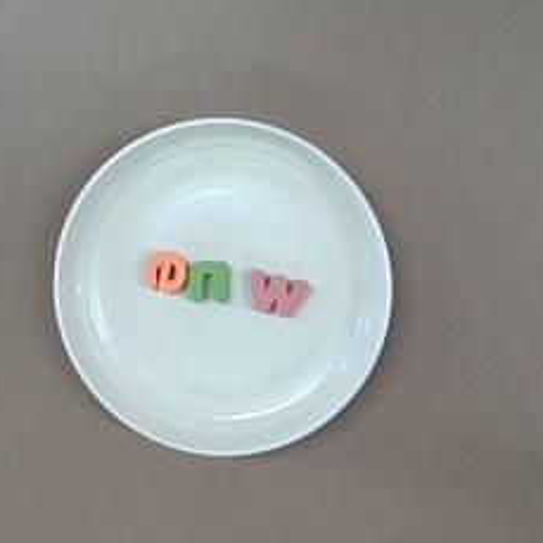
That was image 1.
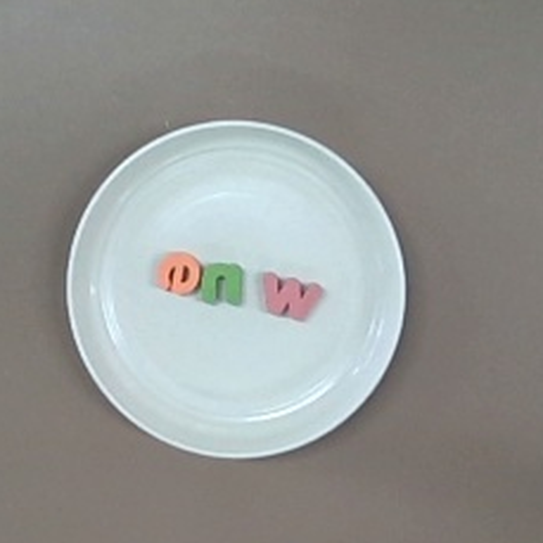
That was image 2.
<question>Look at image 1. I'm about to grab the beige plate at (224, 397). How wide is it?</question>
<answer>~0.200 meters</answer>
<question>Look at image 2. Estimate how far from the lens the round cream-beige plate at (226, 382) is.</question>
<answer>~0.574 meters</answer>
